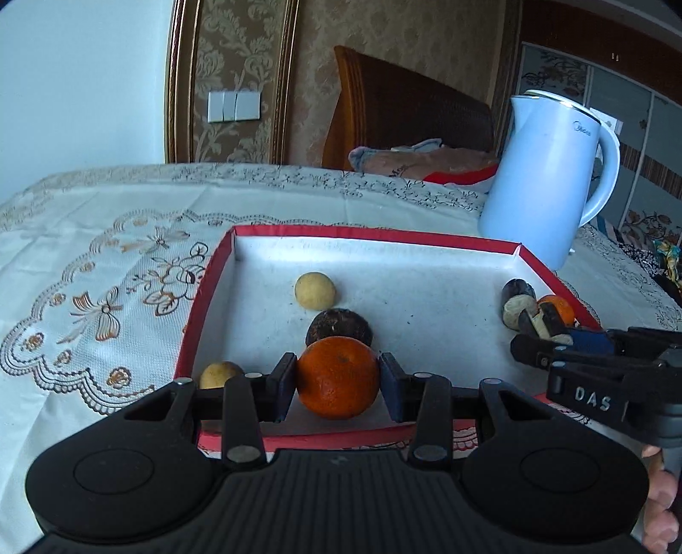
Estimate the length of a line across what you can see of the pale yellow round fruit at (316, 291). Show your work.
Physical size: about 3.1 cm
Endpoints: (294, 291), (336, 291)
Size in pixels = 336 - 294 = 42 px
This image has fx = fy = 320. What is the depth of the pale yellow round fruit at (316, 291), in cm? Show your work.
Depth = focal length * physical size / size in pixels = 320 * 3.1 / 42 = 23.6 cm
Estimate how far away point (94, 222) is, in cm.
31.9
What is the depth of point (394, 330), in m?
0.23
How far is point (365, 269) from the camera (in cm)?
29.5
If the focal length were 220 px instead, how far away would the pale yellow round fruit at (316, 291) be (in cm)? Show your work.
Depth = focal length * physical size / size in pixels = 220 * 3.1 / 42 = 16.2 cm
